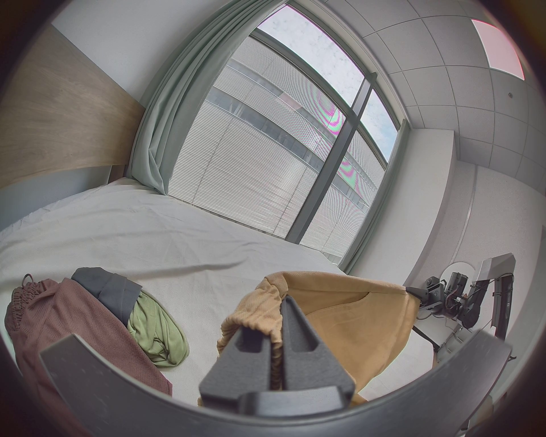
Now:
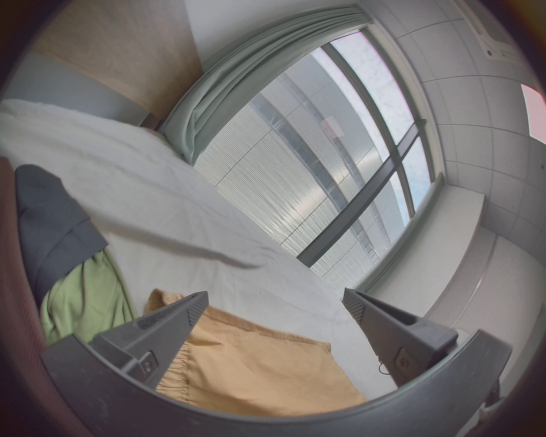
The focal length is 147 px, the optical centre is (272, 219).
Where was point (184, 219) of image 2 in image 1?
[175, 249]
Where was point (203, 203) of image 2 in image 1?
[185, 228]
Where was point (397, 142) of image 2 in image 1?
[351, 103]
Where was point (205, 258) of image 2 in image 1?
[197, 271]
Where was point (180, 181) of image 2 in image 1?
[162, 218]
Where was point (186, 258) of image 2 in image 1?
[185, 276]
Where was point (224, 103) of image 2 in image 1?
[173, 131]
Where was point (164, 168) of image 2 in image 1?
[146, 212]
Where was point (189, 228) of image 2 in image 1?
[181, 254]
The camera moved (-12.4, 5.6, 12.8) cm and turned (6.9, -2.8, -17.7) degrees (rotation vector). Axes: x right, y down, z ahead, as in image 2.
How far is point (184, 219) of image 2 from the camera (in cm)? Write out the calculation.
Same point in image 1: (175, 249)
Lens distortion: too large to triangulate
Estimated depth ≈ 33.4 cm
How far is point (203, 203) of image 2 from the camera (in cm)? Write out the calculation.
Same point in image 1: (185, 228)
Lens distortion: too large to triangulate
Estimated depth ≈ 52.0 cm
